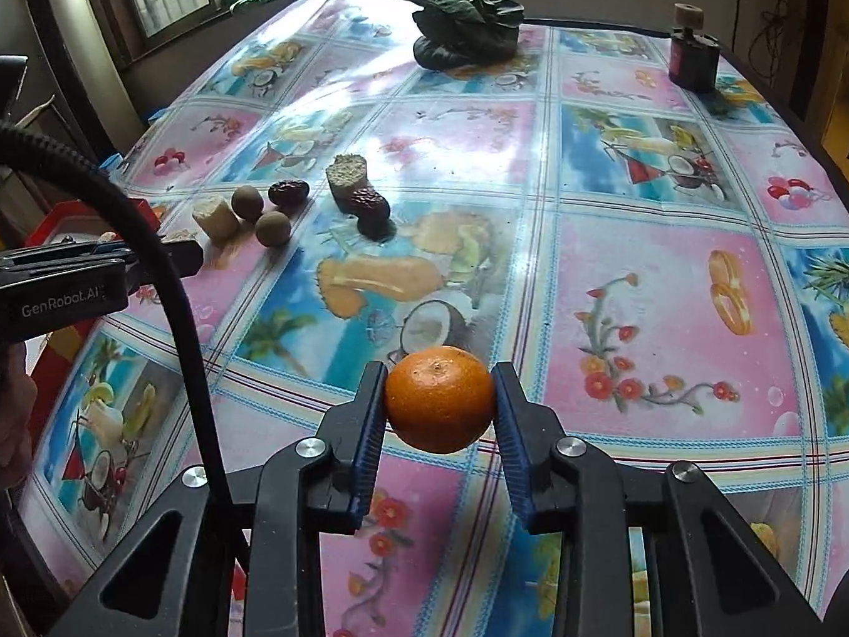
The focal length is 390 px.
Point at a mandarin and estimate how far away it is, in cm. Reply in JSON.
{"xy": [439, 399], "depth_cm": 10.1}
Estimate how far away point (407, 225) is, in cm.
22.3
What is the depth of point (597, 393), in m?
0.14
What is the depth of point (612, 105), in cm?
29.1
